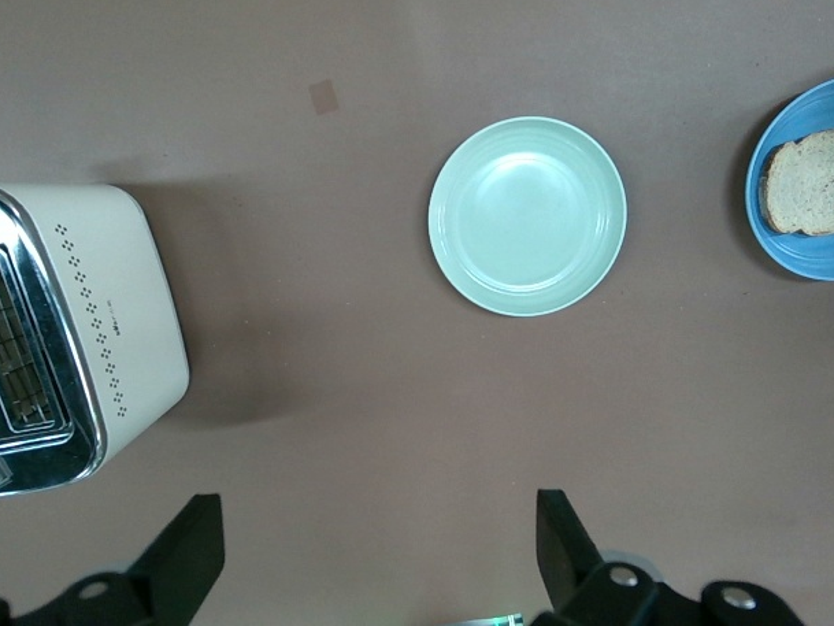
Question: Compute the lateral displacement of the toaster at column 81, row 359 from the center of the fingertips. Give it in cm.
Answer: Laterally, the toaster at column 81, row 359 lies away from the gripper tips by 25.3 centimeters to the left.

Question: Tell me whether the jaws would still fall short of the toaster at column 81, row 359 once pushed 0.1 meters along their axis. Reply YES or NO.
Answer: YES.

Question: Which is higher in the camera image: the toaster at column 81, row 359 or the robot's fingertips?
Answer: The toaster at column 81, row 359 is higher in the camera image.

